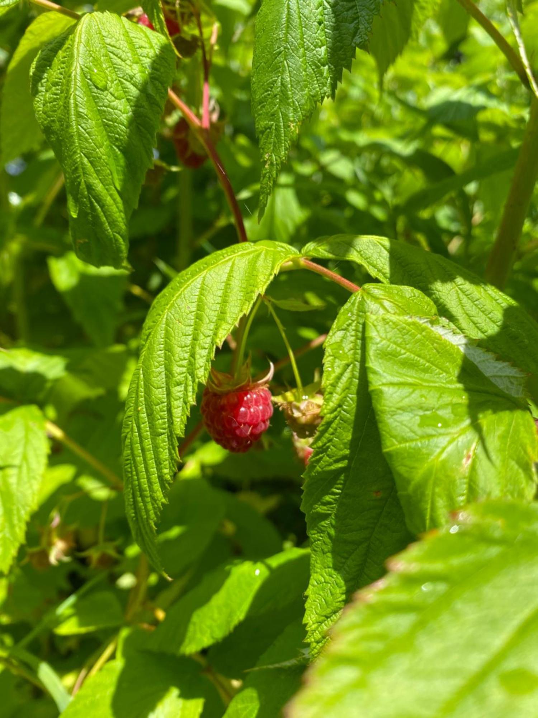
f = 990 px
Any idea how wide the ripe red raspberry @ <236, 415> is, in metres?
Something like 0.017 m.

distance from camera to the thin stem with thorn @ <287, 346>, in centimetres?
Close to 22.7 cm.

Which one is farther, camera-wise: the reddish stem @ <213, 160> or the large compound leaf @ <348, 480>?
The reddish stem is further away.

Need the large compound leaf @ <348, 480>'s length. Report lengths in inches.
That's around 2.7 in.

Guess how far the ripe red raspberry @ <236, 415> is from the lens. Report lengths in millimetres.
Roughly 232 mm from the viewpoint.

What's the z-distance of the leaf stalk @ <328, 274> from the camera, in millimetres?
Around 213 mm.

